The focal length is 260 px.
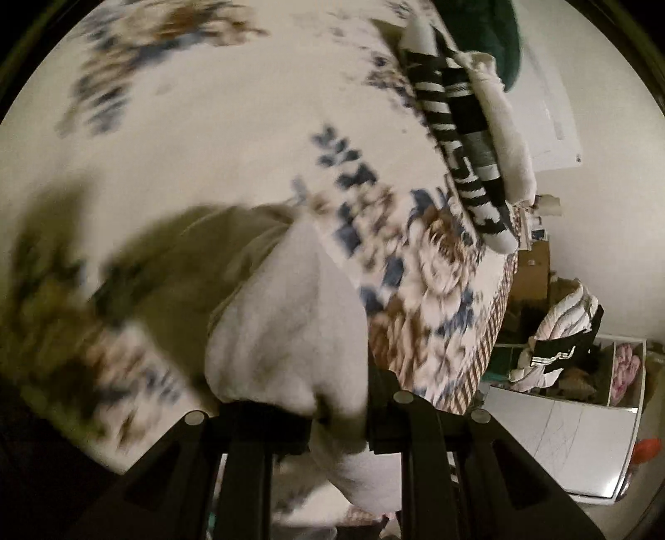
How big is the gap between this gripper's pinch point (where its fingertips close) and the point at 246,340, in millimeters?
63

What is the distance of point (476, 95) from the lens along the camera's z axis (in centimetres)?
30.4

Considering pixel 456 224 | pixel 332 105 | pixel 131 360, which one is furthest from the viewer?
pixel 456 224

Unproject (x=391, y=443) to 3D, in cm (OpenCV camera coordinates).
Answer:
(1.7, 4.8, 6.4)

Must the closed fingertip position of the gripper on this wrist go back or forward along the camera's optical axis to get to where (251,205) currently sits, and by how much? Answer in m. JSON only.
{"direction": "forward", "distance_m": 0.055}

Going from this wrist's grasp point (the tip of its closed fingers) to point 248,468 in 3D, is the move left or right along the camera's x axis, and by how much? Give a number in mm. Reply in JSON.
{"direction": "left", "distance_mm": 21}

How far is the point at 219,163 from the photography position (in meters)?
0.17

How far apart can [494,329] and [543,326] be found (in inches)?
47.24

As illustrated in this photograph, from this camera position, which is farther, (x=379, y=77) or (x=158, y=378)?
(x=379, y=77)

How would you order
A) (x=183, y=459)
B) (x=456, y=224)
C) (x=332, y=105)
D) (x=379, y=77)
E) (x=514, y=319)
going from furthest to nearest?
(x=514, y=319) > (x=456, y=224) > (x=379, y=77) > (x=332, y=105) > (x=183, y=459)

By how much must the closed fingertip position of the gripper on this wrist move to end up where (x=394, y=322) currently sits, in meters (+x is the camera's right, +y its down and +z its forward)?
(0.076, 0.016, 0.179)

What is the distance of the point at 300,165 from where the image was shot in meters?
0.21

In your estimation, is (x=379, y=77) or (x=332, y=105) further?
(x=379, y=77)

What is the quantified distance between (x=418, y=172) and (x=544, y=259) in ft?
5.63

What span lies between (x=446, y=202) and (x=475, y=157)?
120 millimetres

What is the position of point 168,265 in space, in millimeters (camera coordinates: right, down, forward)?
(-115, -11, 151)

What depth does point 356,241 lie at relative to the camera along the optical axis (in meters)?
0.26

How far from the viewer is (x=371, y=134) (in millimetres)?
268

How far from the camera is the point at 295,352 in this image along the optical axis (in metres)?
0.07

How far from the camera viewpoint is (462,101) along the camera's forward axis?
319mm

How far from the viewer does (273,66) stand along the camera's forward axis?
0.18m

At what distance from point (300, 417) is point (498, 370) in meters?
2.19

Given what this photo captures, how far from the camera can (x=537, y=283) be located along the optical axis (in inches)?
55.30

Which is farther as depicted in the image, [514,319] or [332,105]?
[514,319]

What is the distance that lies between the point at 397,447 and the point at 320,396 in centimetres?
2.9

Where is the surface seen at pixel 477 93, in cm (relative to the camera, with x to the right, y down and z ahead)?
(24.9, -32.7, 29.9)

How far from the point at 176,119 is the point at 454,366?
53.3 centimetres
